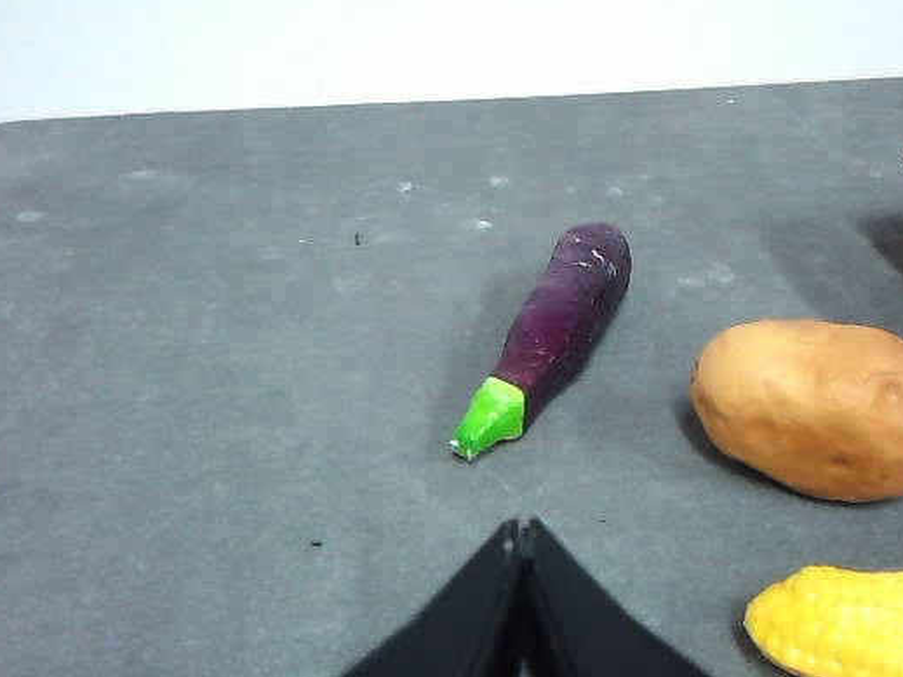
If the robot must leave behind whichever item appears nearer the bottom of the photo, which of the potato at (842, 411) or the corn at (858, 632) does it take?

the potato

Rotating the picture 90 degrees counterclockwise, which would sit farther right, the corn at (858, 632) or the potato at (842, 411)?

the corn

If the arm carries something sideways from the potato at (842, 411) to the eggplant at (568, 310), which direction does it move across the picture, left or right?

left

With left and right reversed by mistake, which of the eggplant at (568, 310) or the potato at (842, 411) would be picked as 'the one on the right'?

the eggplant

